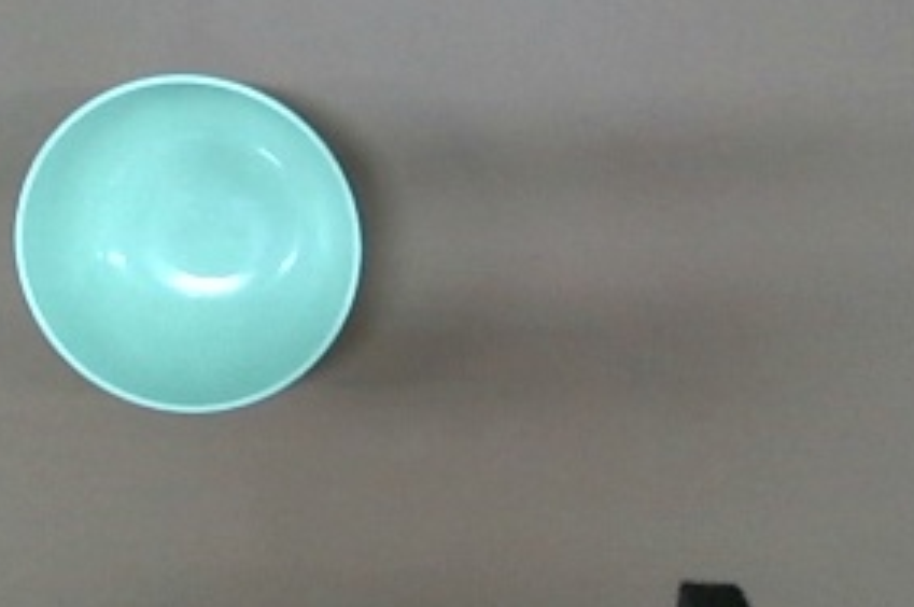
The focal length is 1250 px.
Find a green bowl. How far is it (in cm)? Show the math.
Position in the image: (188, 246)
Edges: (17, 243), (360, 243)
Span in pixels = 360 − 17 = 343 px
Real span ≈ 13.6 cm
Depth = focal length × real span / span in pixels = 1250 × 13.6 / 343 = 49.6 cm
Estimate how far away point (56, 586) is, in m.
0.572
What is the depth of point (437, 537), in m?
0.561
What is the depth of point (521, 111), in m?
0.527
